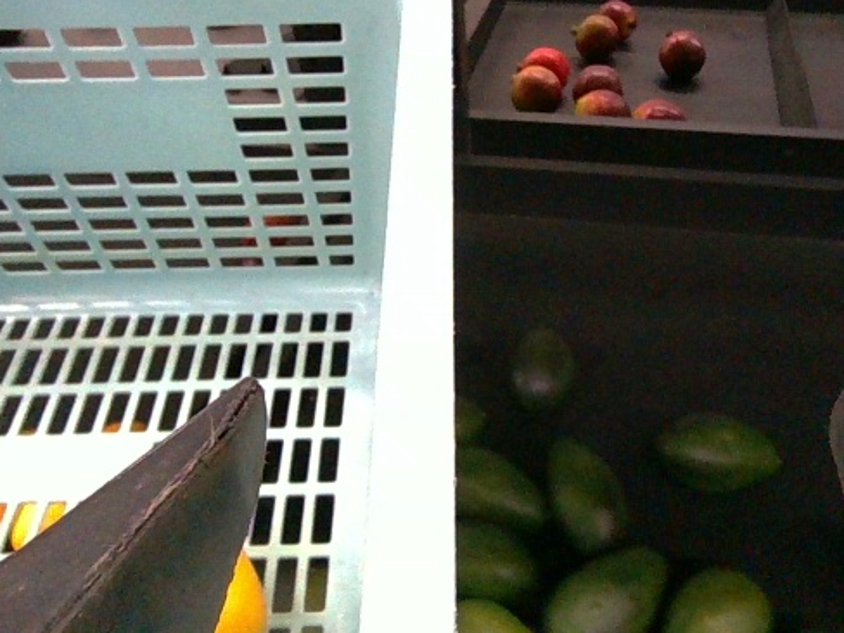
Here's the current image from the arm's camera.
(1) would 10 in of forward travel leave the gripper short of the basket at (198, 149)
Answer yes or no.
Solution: No
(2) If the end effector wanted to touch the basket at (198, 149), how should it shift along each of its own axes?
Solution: Shift 5.5 in left, 1.7 in down and 8.3 in forward.
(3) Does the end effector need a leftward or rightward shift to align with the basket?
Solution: Going by the photo, left.
